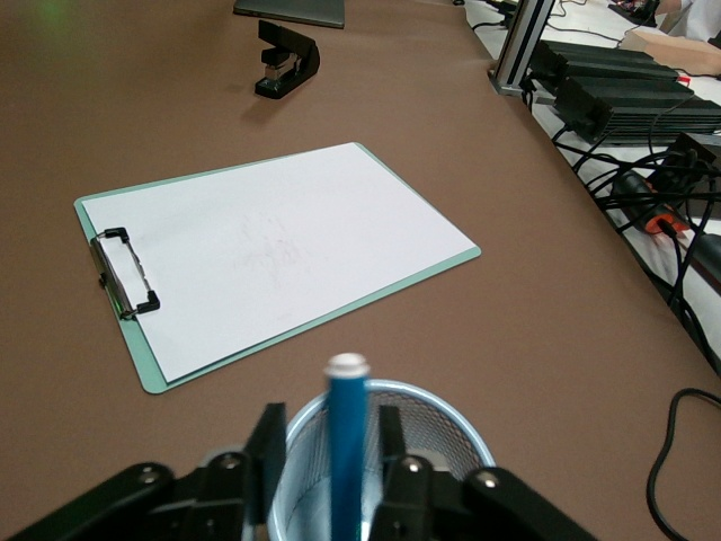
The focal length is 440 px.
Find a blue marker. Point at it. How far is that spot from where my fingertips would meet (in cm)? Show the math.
Where the fingertips would meet: at (334, 431), depth ≈ 16.4 cm
Blue marker: at (347, 452), depth ≈ 14.4 cm
Ahead = object depth − fingertip depth = 14.4 − 16.4 = -2.0 cm
Right of the fingertips ≈ 0.6 cm
Down from the fingertips ≈ 0.0 cm
Straight-line distance = √(ahead² + right² + down²) = √((-2.0)² + 0.6² + 0.0²) = 2.1 cm
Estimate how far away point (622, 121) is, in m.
0.641
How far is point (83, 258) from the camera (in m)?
0.340
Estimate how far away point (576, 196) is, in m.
0.533
